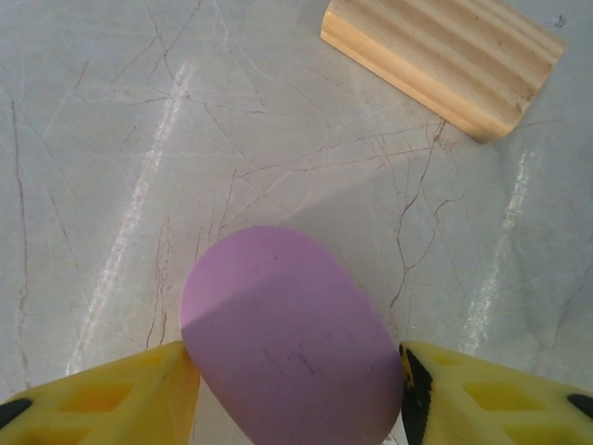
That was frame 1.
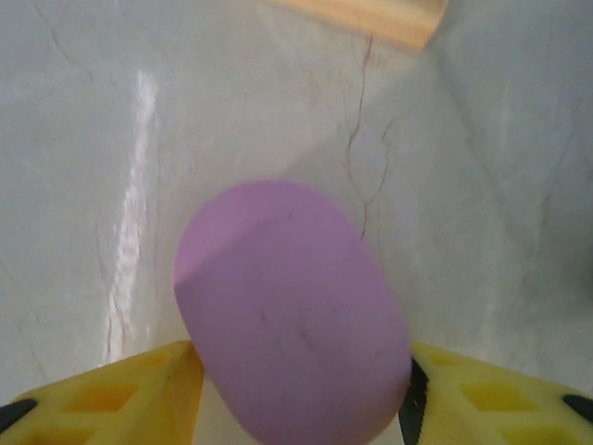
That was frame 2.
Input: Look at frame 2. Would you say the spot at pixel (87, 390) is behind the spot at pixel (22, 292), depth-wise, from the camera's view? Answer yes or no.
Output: no
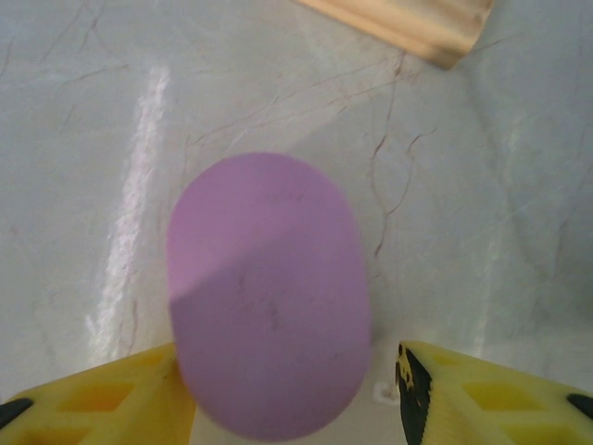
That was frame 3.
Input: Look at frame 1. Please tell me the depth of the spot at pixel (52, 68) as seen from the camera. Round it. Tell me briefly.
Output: Approximately 0.11 metres.
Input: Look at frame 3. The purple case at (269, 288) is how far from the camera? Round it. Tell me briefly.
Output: It's 0.07 metres away.
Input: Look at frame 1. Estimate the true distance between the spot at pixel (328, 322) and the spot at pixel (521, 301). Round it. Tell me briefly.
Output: I get 0.07 metres.
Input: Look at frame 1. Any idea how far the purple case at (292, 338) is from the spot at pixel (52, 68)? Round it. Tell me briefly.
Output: The distance is about 0.10 metres.
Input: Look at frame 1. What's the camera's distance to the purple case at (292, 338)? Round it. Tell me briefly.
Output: That's 0.07 metres.
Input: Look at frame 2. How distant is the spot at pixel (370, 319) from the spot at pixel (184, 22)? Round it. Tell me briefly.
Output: roughly 0.09 metres
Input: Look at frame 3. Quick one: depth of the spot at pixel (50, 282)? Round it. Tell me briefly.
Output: I'd say 0.10 metres.
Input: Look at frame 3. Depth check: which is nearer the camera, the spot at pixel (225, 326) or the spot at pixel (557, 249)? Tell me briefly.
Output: Closer: the spot at pixel (225, 326)
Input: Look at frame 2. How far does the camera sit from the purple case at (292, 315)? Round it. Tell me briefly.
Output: I'd estimate 0.07 metres.
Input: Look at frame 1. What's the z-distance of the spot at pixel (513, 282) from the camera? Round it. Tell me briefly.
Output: About 0.11 metres from the camera.
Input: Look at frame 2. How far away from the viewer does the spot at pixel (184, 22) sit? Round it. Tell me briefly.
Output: Looks like 0.10 metres.
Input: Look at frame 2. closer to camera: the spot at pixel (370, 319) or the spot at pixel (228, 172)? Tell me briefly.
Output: The spot at pixel (370, 319), it seems.
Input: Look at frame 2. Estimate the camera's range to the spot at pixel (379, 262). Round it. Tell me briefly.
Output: Approximately 0.10 metres.
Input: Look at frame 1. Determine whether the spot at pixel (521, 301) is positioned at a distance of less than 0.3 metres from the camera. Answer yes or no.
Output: yes
